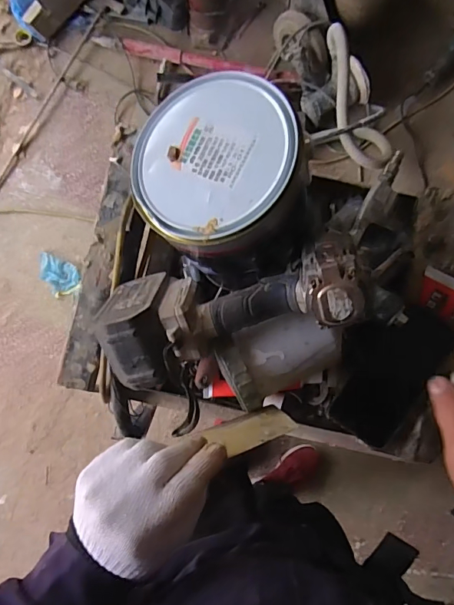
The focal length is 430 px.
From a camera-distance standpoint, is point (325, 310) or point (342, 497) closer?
point (325, 310)

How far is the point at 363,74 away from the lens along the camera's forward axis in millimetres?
1334

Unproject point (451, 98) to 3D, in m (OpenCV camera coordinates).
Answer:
(0.721, -0.648, 1.459)

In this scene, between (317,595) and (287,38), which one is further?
(287,38)

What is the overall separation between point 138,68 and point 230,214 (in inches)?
52.00

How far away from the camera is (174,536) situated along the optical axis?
1.087 ft

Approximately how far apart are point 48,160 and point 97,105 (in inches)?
9.39

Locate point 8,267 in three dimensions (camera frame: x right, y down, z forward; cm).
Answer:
(-71.3, -10.8, 143.8)

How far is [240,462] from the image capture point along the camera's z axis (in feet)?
3.756

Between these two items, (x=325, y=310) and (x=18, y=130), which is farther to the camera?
(x=18, y=130)

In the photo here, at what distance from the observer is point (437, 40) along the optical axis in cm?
146.0

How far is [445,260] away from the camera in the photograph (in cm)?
50.7

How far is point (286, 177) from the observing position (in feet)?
1.191

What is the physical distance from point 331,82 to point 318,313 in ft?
3.876

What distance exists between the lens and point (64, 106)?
1486 millimetres

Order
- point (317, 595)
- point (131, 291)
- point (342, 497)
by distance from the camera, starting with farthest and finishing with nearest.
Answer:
point (342, 497), point (131, 291), point (317, 595)

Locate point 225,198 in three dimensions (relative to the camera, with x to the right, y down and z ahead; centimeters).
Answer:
(-0.1, -8.5, 37.4)

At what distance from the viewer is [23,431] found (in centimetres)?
139.4

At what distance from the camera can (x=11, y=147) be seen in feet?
4.824

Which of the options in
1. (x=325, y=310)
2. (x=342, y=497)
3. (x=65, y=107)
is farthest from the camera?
(x=65, y=107)

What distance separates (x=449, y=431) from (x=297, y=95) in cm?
127.0

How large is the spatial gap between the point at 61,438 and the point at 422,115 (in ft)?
5.148

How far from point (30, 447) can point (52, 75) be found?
121.7 cm
